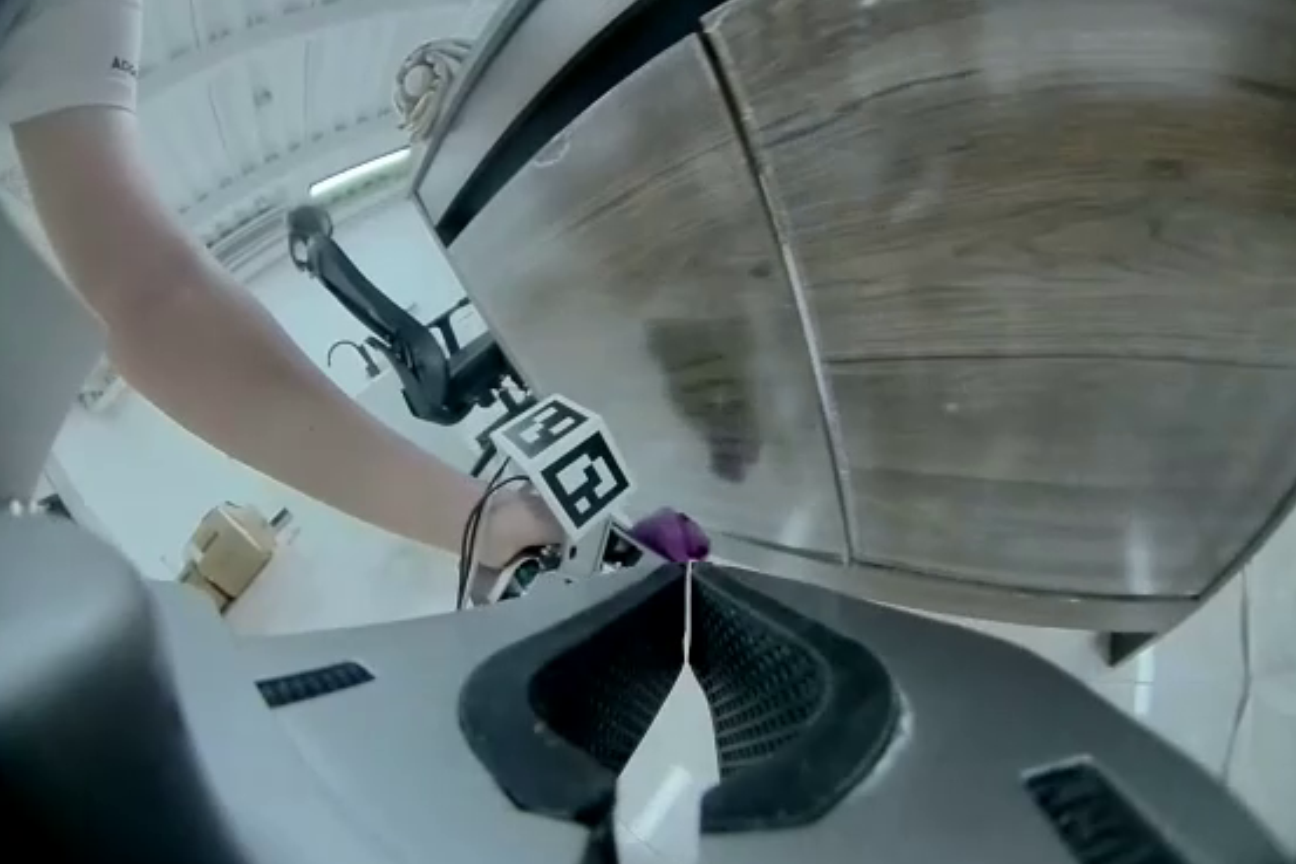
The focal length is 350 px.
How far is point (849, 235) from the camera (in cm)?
15.8
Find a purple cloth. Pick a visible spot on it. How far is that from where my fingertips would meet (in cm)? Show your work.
Where the fingertips would meet: at (665, 560), depth ≈ 10.7 cm
Purple cloth: at (666, 532), depth ≈ 33.1 cm
Ahead = object depth - fingertip depth = 33.1 - 10.7 = 22.4 cm
Right of the fingertips ≈ -1.3 cm
Down from the fingertips ≈ 8.2 cm
Distance = √(ahead² + right² + down²) = √(22.4² + (-1.3)² + 8.2²) = 23.9 cm
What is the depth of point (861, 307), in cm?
17.8
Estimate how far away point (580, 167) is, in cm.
20.5
